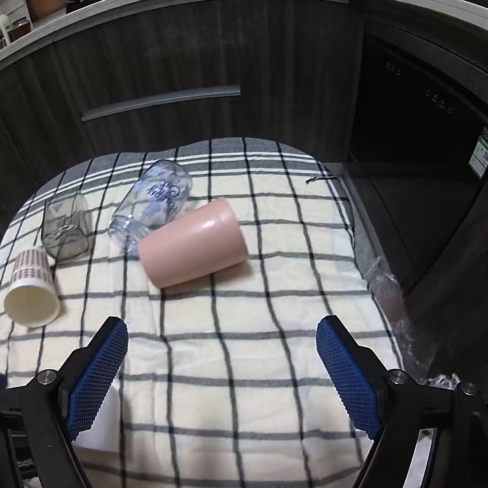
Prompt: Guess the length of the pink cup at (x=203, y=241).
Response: 10.5 centimetres

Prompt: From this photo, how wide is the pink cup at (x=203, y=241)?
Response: 6.6 centimetres

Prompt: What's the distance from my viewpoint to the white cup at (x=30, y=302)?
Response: 27.1 centimetres

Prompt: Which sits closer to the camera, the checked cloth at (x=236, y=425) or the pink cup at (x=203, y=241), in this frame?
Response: the checked cloth

